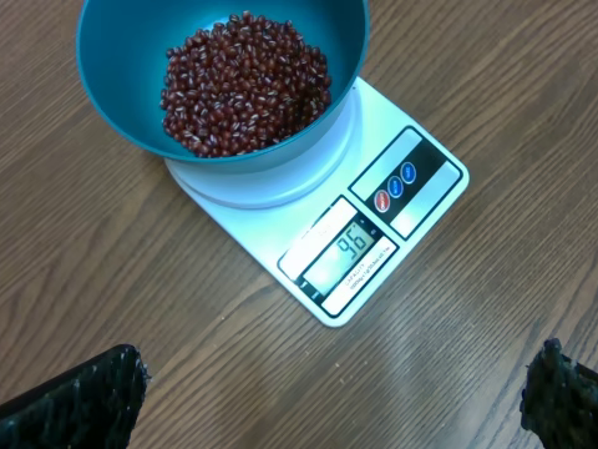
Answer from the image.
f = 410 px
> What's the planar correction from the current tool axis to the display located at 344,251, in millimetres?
right: 2 millimeters, down: 66 millimeters
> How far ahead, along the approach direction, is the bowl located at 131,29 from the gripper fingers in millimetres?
approximately 220 millimeters
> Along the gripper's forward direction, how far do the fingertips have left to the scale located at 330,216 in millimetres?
approximately 185 millimeters
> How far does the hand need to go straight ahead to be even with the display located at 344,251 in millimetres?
approximately 172 millimeters
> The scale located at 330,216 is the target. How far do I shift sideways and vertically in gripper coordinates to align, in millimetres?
left: 8 millimeters, down: 46 millimeters
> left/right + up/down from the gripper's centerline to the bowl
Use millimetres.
left: 137 millimeters, up: 72 millimeters
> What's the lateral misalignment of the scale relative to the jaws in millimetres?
left: 8 millimeters
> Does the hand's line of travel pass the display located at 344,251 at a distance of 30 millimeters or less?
no
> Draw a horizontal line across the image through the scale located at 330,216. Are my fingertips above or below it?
below
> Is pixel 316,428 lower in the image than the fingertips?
yes
